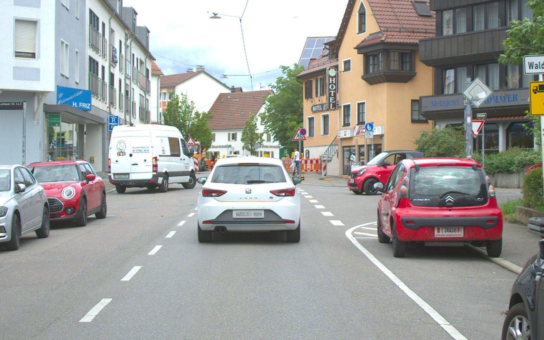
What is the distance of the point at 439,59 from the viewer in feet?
167

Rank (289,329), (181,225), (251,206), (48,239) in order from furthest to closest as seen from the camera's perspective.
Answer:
(181,225) > (48,239) > (251,206) > (289,329)

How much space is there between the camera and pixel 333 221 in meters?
23.0

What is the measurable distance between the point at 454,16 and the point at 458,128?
697cm

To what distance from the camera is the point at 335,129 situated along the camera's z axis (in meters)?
74.0

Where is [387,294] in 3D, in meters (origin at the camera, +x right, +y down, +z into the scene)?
(1.27, 1.36, 11.40)

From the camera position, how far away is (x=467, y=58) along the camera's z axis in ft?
163

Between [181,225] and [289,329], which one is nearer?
[289,329]

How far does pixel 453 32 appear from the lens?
5113cm

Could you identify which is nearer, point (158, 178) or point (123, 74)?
point (158, 178)

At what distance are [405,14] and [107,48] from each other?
1829 cm

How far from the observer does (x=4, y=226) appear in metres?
16.4

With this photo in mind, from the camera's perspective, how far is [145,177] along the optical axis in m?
39.0

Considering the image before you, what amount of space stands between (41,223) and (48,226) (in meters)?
0.68

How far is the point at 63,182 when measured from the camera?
22.7 m

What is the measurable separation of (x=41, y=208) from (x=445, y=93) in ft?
140

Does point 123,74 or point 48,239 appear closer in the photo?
point 48,239

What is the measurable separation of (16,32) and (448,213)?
89.3 ft

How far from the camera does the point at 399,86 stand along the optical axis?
5742cm

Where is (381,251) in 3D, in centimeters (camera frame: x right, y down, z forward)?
(173, 128, 1625)

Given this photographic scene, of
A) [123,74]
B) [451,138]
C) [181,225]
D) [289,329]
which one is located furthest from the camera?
[123,74]

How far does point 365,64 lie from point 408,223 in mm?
46797

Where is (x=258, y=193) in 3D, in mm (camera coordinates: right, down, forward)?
(-206, 364, 16309)
